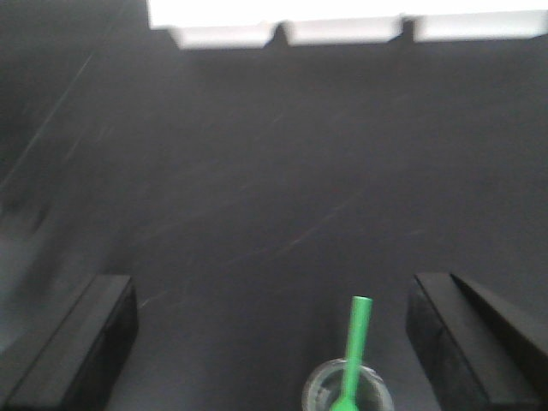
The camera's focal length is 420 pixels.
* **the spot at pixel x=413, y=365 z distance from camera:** 30 cm.
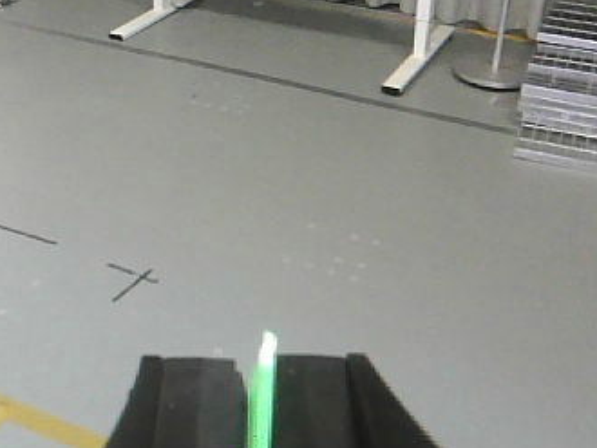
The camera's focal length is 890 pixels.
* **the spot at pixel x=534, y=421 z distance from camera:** 159 cm.
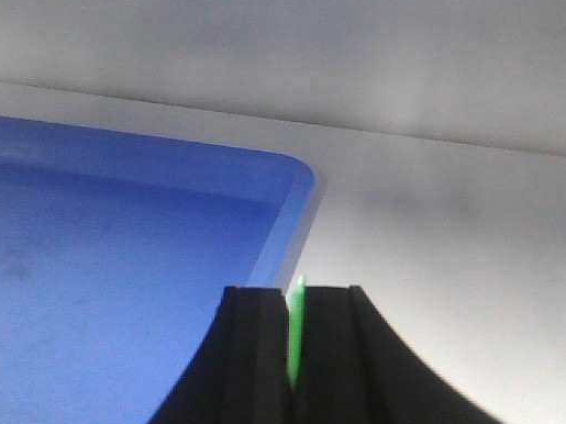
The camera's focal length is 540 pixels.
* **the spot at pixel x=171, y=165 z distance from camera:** 41 cm.
